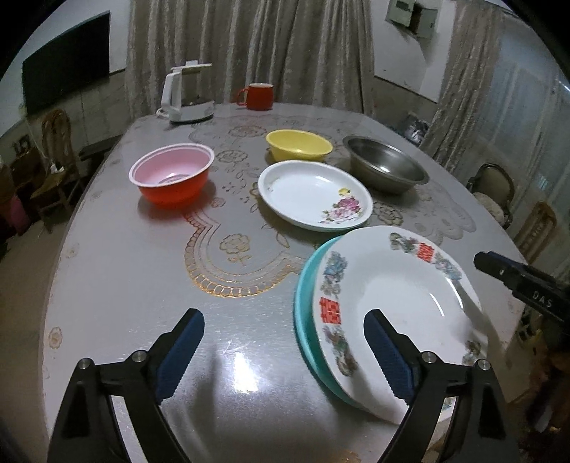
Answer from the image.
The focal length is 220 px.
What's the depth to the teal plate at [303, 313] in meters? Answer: 0.174 meters
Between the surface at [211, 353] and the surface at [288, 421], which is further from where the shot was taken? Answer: the surface at [211, 353]
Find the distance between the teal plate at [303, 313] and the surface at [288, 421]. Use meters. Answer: 0.090 meters
